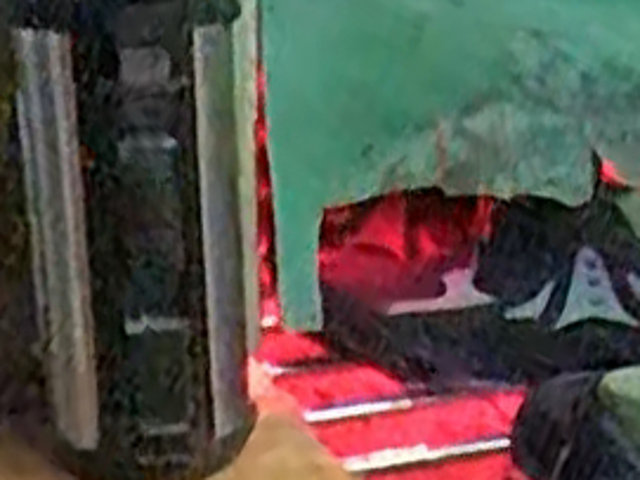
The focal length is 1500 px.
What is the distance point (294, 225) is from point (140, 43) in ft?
0.837

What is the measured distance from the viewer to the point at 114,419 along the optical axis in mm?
673

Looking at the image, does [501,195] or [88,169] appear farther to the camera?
[501,195]

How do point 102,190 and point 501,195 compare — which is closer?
point 102,190

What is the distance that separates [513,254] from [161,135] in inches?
12.07

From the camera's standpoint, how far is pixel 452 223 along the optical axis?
0.881 meters

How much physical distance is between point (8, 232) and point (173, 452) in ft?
0.466

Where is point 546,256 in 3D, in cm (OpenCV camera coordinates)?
(12.7, 0.9, 83.8)

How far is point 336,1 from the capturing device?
81.0 cm

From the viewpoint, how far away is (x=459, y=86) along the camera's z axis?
842mm

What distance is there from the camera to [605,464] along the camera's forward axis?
2.055 ft

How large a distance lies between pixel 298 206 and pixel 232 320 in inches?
6.24

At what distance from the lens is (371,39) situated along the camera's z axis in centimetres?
82.7

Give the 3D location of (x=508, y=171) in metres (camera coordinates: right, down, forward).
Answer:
(0.105, -0.038, 0.832)

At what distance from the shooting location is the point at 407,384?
864 millimetres

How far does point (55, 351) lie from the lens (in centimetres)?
69.3

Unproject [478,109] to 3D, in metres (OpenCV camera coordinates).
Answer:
(0.089, -0.073, 0.845)

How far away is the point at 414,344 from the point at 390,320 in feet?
0.066

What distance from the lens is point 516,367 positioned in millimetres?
840

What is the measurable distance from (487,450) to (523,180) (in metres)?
0.164

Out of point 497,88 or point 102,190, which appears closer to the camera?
point 102,190
